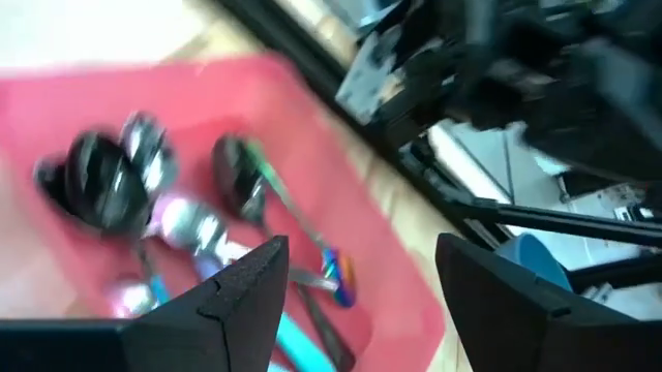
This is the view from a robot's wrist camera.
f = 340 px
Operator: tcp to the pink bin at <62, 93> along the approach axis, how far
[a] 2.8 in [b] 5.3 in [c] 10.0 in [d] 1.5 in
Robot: [a] 2.8 in
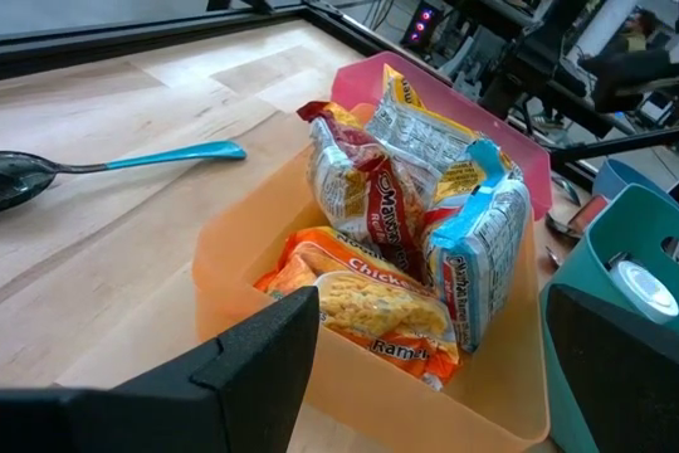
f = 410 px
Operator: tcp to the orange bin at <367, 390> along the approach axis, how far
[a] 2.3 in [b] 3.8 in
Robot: [a] 2.3 in
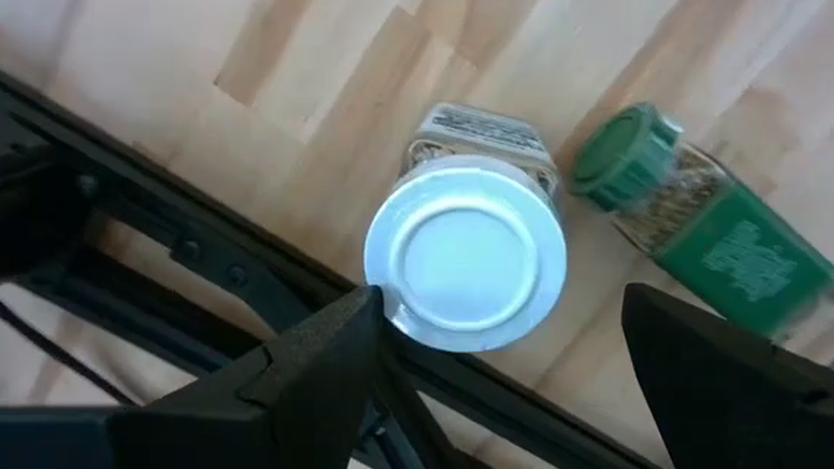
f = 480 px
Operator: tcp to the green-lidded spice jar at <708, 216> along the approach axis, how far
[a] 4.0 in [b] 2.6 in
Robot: [b] 2.6 in
